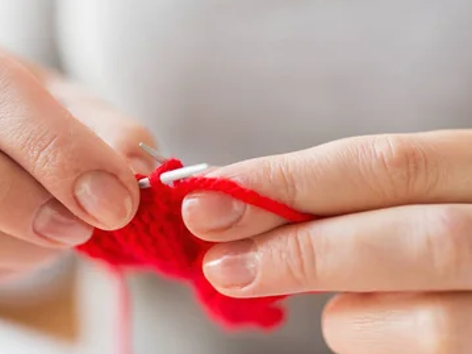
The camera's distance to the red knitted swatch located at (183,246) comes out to 0.250 m.
